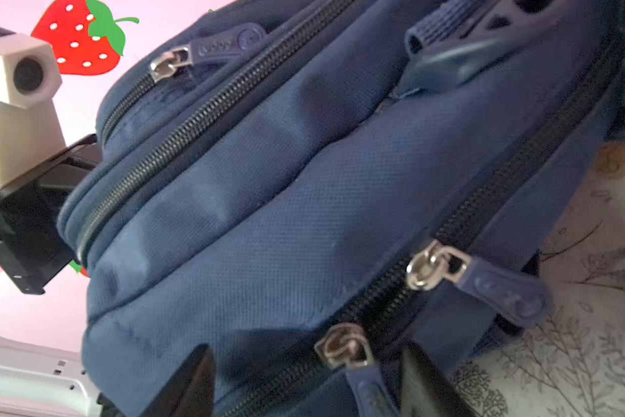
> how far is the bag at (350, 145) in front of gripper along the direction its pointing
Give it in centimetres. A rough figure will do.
4 centimetres
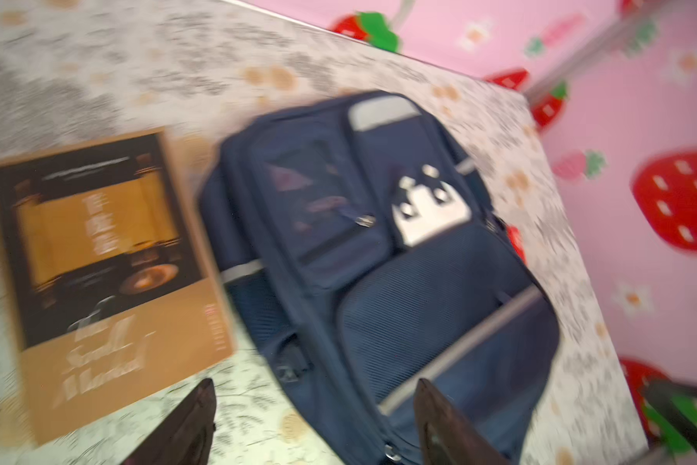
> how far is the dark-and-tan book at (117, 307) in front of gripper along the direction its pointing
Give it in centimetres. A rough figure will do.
10 centimetres
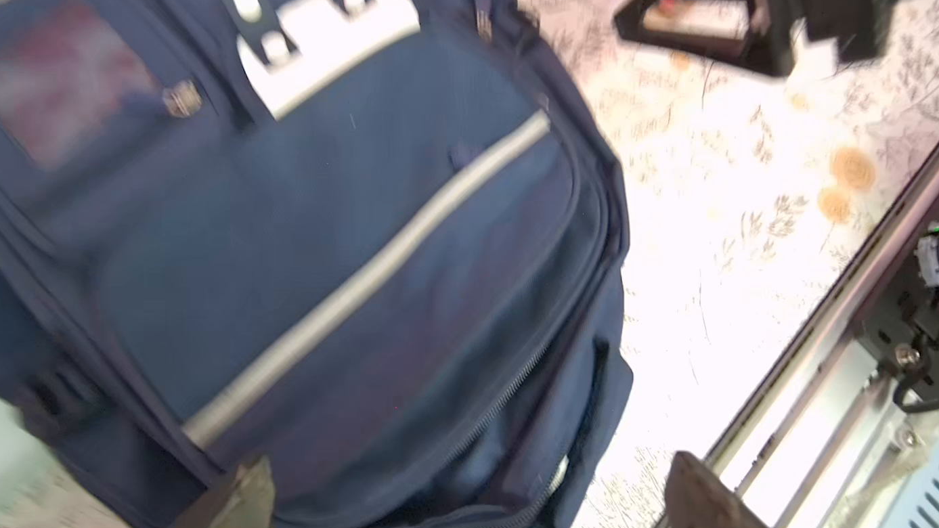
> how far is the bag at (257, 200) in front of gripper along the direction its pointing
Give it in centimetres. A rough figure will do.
16 centimetres
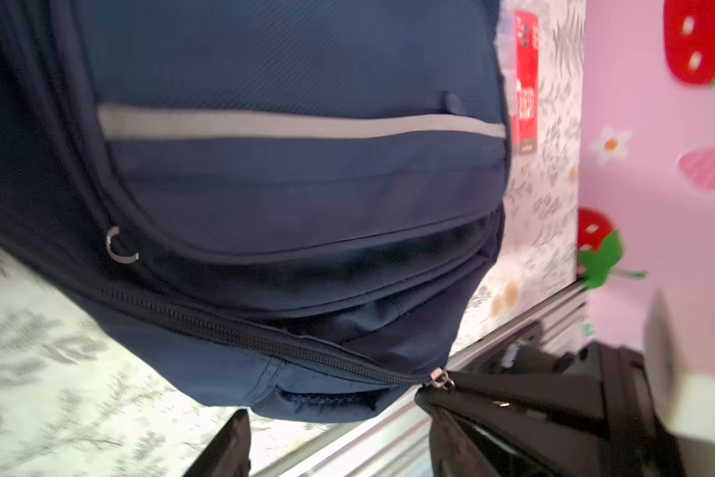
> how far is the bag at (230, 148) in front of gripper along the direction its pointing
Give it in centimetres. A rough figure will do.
7 centimetres
